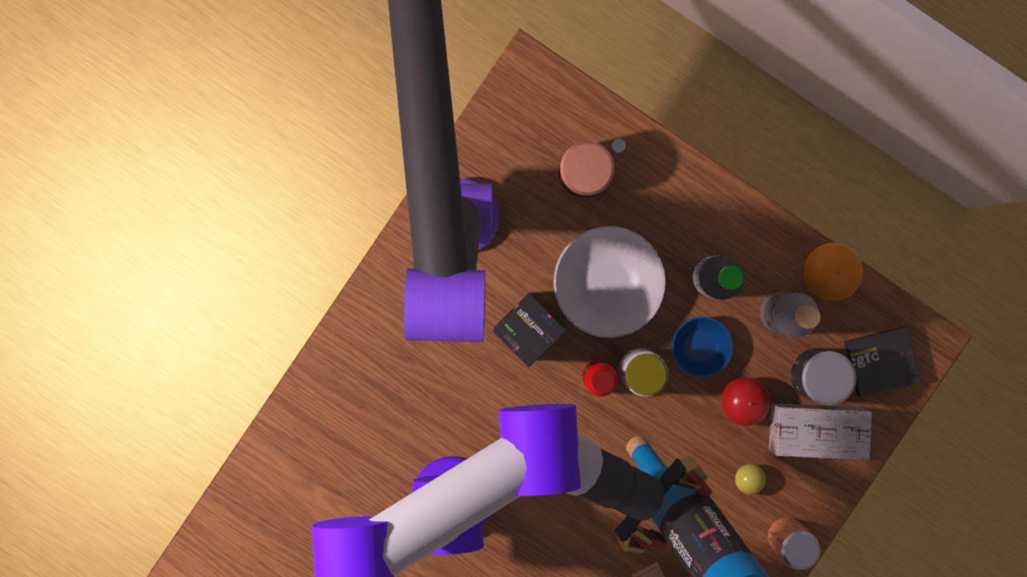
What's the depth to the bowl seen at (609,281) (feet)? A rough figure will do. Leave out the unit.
8
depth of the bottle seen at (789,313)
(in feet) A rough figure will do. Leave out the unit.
8
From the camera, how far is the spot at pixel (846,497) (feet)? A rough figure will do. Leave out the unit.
8
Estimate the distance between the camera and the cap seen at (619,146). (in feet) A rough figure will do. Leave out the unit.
8
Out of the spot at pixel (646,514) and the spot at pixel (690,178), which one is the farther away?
spot at pixel (690,178)
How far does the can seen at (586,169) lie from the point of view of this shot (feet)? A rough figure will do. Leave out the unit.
8
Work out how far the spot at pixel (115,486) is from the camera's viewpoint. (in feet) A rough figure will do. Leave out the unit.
10
